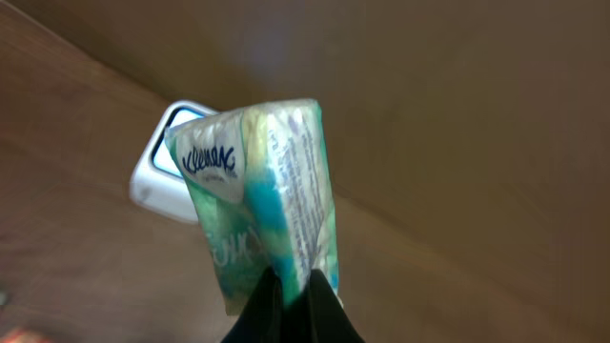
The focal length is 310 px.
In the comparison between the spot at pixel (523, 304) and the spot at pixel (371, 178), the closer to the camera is the spot at pixel (371, 178).
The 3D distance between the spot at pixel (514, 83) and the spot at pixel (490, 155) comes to 0.096 metres.
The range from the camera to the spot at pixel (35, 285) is 0.314 metres.
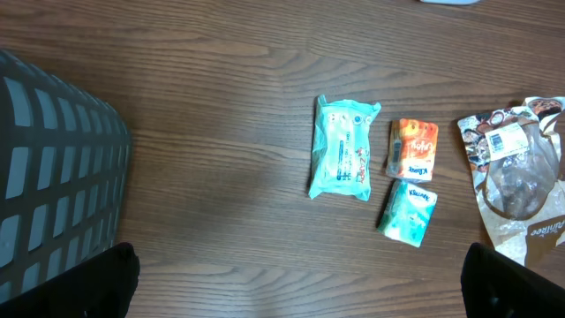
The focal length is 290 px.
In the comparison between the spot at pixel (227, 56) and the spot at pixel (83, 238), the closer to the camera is the spot at pixel (83, 238).
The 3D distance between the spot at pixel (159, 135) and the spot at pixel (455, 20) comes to 0.420 metres.
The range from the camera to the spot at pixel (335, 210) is 0.384 metres.
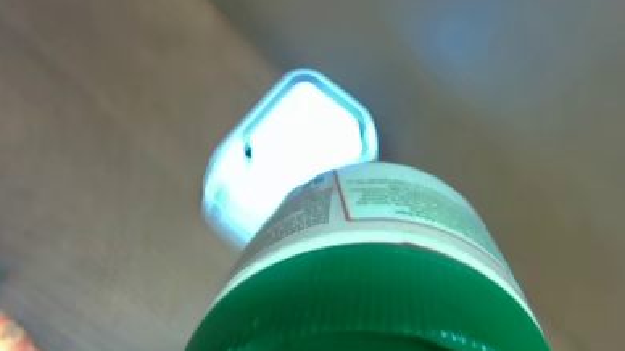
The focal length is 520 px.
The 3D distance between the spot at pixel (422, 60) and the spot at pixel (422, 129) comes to 0.068 metres.
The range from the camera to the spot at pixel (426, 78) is 0.436 metres.
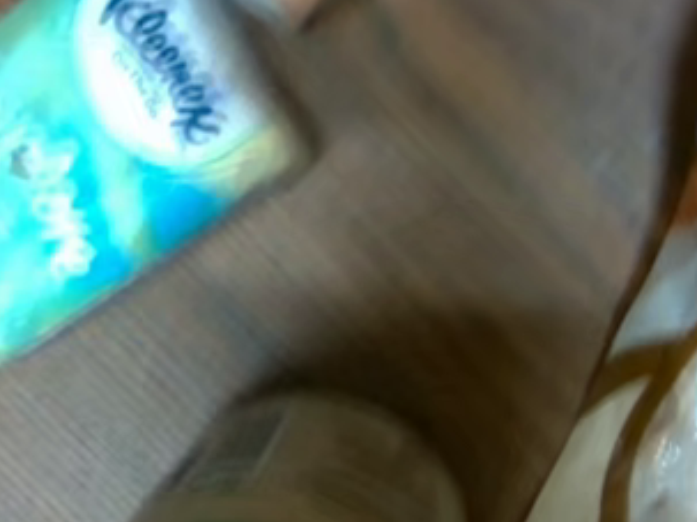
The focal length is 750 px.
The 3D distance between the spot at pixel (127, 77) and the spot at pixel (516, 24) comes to 0.072 metres.
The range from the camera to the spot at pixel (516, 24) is 0.146 metres.
